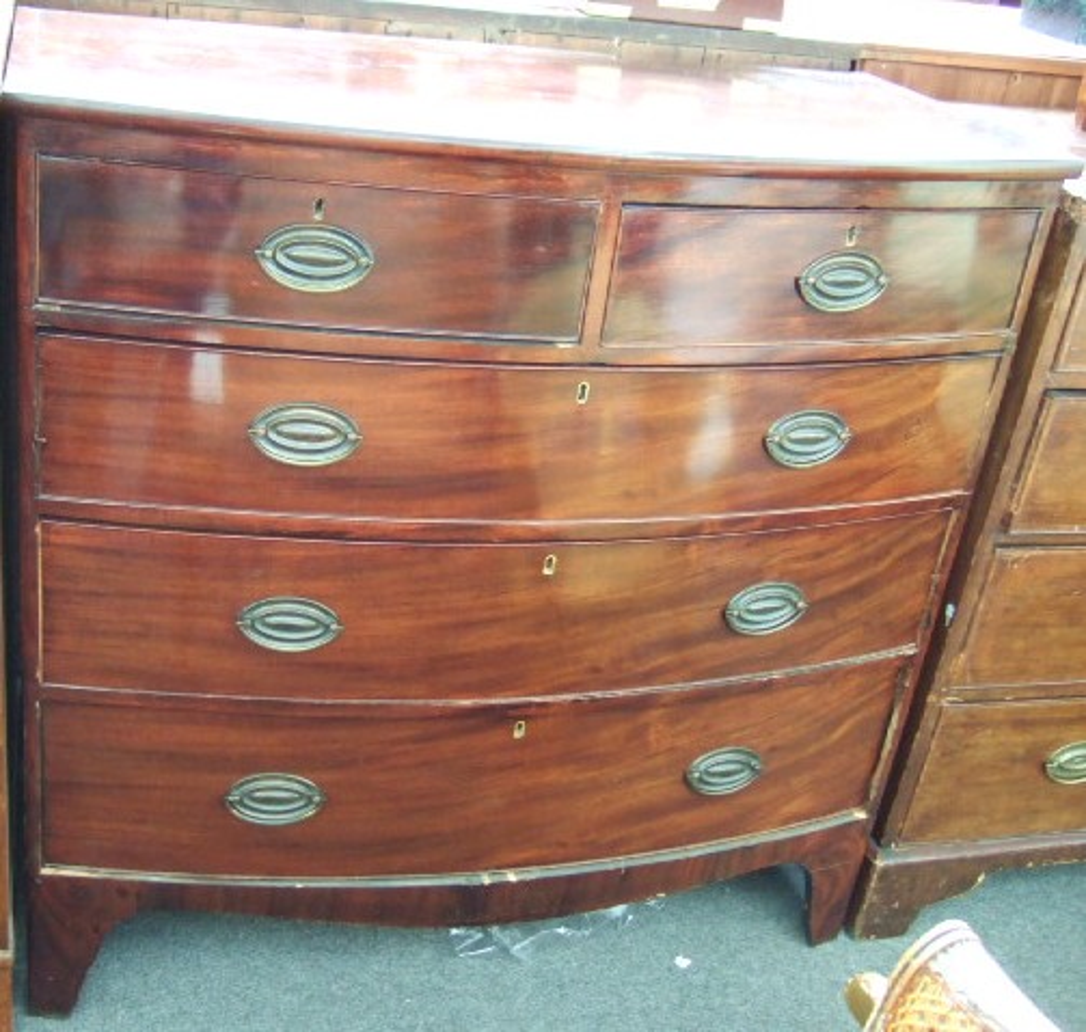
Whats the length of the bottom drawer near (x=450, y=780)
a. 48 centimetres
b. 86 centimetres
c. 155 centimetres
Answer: b
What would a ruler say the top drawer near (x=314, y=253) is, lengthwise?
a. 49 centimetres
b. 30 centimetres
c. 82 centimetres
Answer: a
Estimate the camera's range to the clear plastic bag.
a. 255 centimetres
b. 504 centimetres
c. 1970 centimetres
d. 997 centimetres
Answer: a
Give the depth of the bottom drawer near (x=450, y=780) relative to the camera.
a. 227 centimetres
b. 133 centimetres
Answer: a
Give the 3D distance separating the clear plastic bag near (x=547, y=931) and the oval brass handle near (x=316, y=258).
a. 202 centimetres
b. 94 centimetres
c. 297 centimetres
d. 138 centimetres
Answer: b
